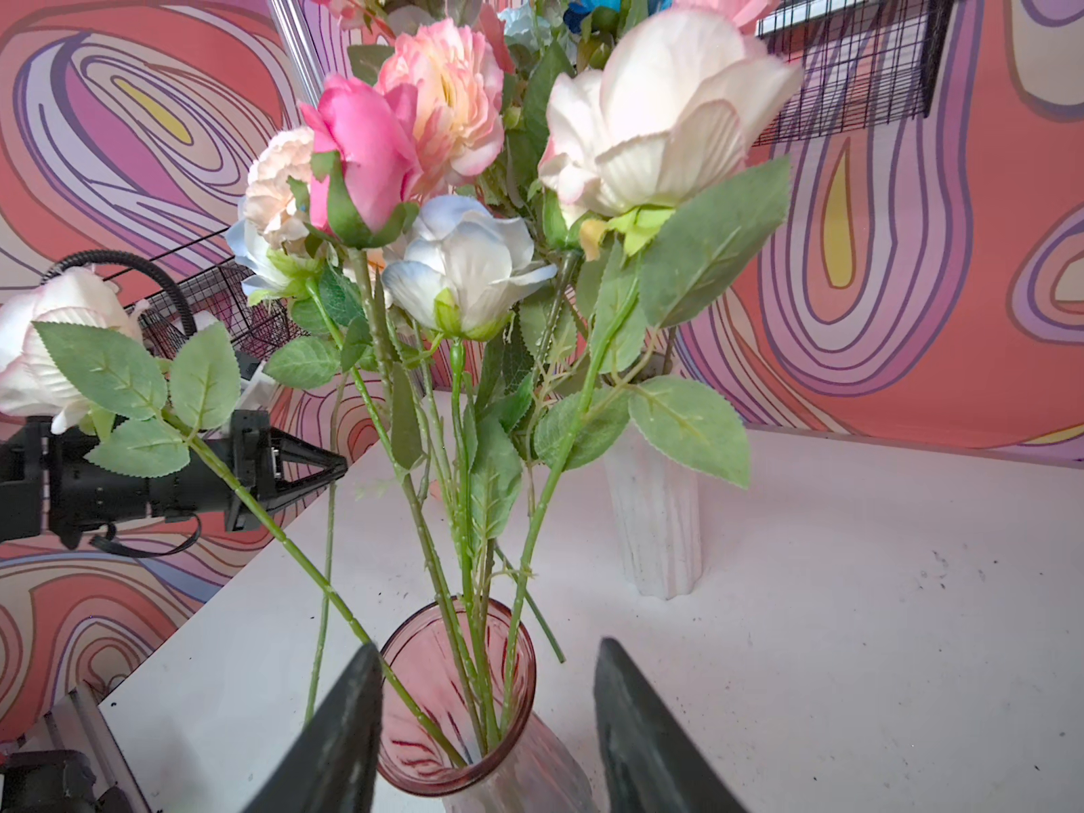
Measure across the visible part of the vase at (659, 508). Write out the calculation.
Actual size ≈ 7.7 cm
Endpoints: (614, 517), (698, 501)
Apparent size = √((698 - 614)² + (517 - 501)²) = 86 px
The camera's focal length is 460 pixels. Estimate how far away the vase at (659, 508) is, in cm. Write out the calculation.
Distance from the camera = focal length × actual size / apparent size = 460 × 7.7 / 86 = 41.2 cm
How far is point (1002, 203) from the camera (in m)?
0.428
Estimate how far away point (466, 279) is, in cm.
20.3
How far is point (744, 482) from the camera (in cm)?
17.4
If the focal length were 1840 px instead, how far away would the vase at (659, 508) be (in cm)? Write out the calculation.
Distance from the camera = focal length × actual size / apparent size = 1840 × 7.7 / 86 = 164.7 cm
